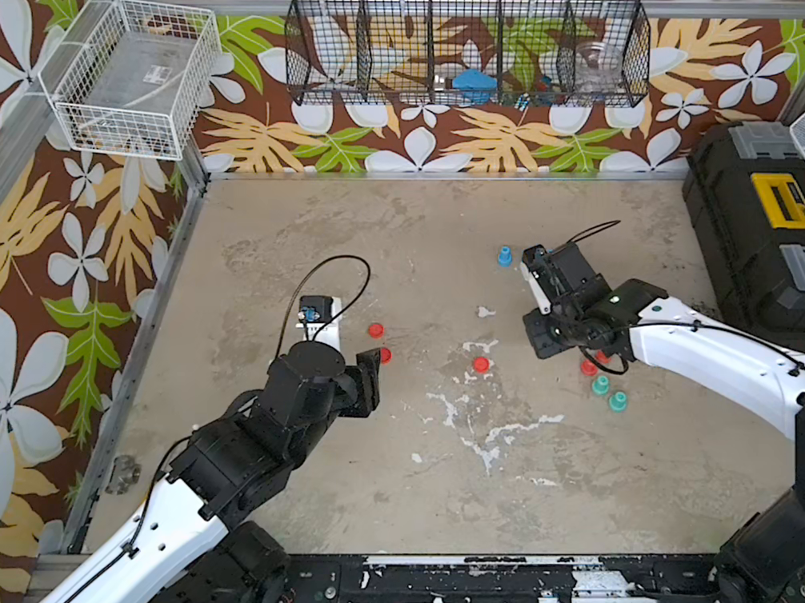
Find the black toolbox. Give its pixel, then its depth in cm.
(773, 245), 89.7 cm
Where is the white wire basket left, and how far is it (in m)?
(121, 75), 0.875 m
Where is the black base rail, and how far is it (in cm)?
(681, 590), 75.7 cm
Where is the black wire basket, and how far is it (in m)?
(474, 41), 1.021 m
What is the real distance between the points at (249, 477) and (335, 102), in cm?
77.0
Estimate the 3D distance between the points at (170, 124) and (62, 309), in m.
0.31
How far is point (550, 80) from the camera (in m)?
1.00
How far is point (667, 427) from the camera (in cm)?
90.9
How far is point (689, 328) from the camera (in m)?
0.57
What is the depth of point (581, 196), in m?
1.20
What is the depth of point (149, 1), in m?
0.92
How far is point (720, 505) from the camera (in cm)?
83.2
